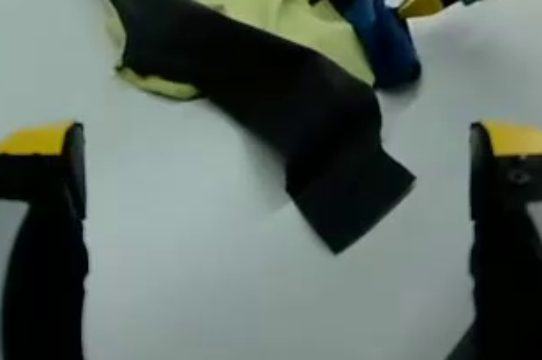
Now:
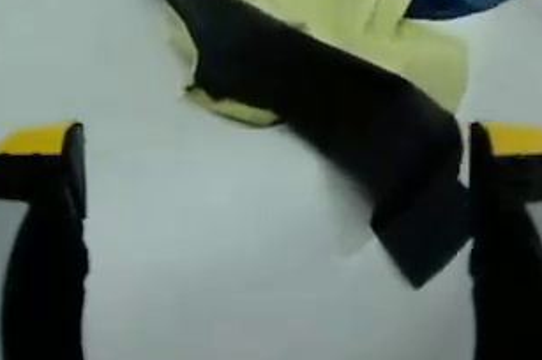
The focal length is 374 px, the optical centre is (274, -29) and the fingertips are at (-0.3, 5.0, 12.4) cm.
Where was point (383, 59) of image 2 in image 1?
[294, 33]
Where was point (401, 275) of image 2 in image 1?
[318, 238]
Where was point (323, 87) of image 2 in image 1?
[237, 61]
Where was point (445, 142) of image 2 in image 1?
[358, 109]
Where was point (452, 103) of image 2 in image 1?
[365, 72]
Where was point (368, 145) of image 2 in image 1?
[280, 114]
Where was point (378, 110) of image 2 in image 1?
[291, 81]
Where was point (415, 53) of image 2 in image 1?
[332, 28]
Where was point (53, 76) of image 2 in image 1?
[5, 68]
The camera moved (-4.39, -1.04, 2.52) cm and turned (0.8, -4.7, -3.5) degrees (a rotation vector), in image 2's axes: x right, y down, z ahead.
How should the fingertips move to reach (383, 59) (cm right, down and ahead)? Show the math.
Match in image 1: (294, 33)
Lens distortion: too large to triangulate
Depth by eye ≈ 28.7 cm
Right of the camera ≈ 8.9 cm
Down from the camera ≈ 7.1 cm
Offset = (right, down, depth) - fingertips = (8.9, 7.1, 28.7) - (-0.3, 5.0, 12.4) = (9.2, 2.1, 16.3) cm
Between the fingers? no
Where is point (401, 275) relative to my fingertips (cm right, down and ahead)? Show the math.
Match in image 1: (318, 238)
Lens distortion: too large to triangulate
Depth by eye ≈ 16.2 cm
Right of the camera ≈ 7.8 cm
Down from the camera ≈ 18.6 cm
Offset = (right, down, depth) - fingertips = (7.8, 18.6, 16.2) - (-0.3, 5.0, 12.4) = (8.1, 13.6, 3.8) cm
Between the fingers? no
